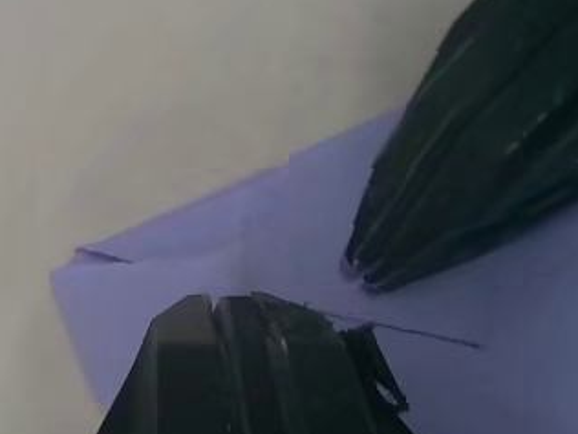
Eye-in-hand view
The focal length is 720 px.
### Depth-wise, how much farther is point [527, 290] than point [180, 339]? Don't use digits.
three centimetres

### Depth-wise, how much farther is point [13, 321] than point [359, 416]? Don't use digits.
five centimetres

### How much distance lies between point [13, 321] and point [152, 229], point to point? Don't use digits.
three centimetres

### Find the distance between point [90, 281] and the camera. Don't use digits.
eleven centimetres

### depth from camera for point [152, 229]
Don't use digits.
twelve centimetres

### In this picture, how far from the camera is point [103, 244]? Don't use digits.
twelve centimetres

